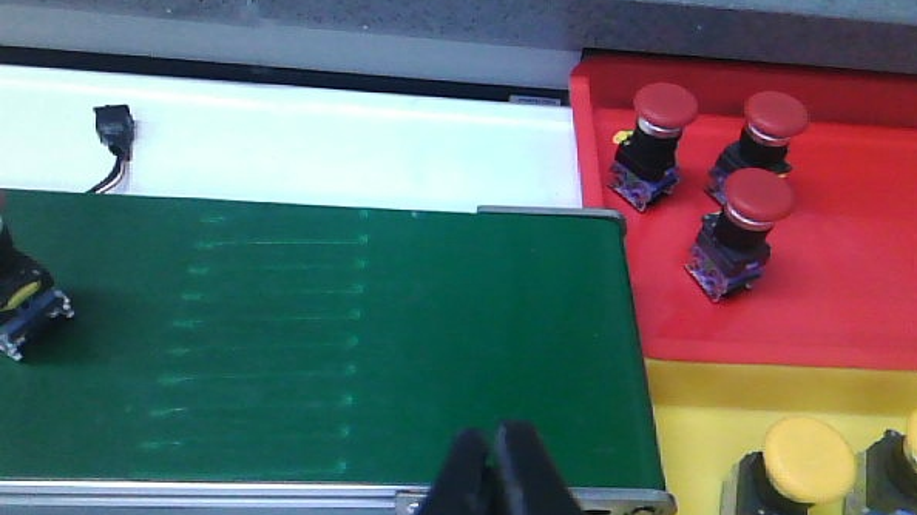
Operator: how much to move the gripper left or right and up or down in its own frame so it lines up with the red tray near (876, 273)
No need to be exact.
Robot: Right 24cm, down 9cm.
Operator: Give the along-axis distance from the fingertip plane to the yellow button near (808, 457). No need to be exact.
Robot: 17cm.
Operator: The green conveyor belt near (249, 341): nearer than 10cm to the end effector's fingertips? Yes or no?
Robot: No.
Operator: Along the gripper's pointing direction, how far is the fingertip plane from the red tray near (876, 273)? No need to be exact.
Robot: 35cm.
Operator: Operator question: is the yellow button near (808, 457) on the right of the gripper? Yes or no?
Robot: Yes.
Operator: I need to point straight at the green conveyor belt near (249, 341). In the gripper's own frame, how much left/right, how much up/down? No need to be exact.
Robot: Left 11cm, down 7cm.
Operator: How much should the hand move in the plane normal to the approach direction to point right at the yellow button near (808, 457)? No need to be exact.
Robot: Right 13cm, down 11cm.
